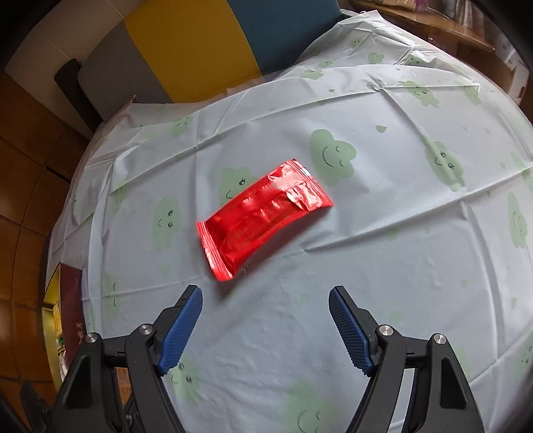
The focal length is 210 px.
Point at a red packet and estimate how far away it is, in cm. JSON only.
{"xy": [287, 193], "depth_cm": 16.7}
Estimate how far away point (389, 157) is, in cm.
15.8
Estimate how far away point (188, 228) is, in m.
0.200
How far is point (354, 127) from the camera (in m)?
0.180
